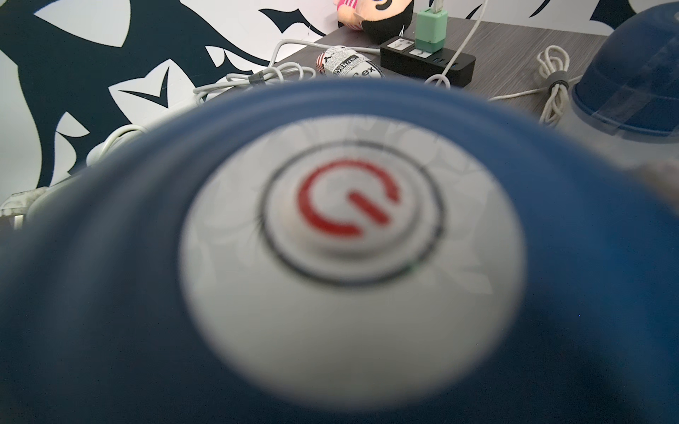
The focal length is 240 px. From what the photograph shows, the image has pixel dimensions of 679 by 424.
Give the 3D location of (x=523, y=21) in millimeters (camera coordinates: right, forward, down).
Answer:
(361, 480, -347)

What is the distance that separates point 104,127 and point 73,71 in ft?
0.264

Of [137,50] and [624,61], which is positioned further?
[137,50]

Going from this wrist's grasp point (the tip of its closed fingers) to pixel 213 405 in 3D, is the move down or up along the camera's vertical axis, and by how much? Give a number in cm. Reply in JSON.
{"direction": "down", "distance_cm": 2.1}

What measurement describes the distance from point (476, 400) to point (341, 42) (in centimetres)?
60.2

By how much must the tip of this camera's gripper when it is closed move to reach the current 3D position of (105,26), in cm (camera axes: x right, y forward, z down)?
(-36.5, 26.3, -30.2)

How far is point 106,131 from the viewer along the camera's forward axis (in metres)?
0.409

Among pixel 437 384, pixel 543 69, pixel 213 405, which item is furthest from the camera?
pixel 543 69

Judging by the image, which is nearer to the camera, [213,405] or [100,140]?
[213,405]

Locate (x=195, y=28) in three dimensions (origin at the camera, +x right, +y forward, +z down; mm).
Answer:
(-277, 436, -303)

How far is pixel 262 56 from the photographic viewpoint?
1.772 ft

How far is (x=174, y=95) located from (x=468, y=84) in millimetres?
524

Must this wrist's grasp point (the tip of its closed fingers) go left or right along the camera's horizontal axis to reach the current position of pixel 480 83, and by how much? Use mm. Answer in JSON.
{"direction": "right", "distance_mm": 201}

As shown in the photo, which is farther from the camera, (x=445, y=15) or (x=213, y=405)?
(x=445, y=15)

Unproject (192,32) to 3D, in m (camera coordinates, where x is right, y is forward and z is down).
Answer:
(-0.283, 0.436, -0.295)

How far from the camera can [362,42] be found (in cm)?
50.7

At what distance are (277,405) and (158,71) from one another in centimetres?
54.8

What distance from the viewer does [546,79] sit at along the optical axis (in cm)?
30.5

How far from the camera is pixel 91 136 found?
0.399m

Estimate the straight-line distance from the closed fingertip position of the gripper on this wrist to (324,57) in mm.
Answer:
437

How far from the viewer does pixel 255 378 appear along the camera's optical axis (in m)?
0.066

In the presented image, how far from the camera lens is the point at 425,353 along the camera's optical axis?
2.98 inches

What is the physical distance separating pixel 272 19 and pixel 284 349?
630mm

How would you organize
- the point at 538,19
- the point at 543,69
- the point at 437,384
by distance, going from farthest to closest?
1. the point at 538,19
2. the point at 543,69
3. the point at 437,384

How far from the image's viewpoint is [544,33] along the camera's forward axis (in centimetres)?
42.2

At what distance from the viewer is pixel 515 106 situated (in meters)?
0.312

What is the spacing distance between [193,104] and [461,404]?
59.1 cm
